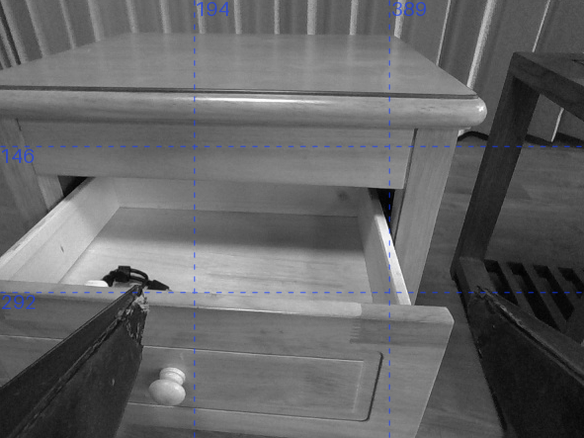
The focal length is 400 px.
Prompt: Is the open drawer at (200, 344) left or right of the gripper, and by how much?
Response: Left by 5.4 cm

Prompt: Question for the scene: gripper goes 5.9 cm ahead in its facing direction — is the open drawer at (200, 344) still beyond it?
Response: Yes

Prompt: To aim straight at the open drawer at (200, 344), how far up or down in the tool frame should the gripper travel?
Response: Down by 14.4 cm

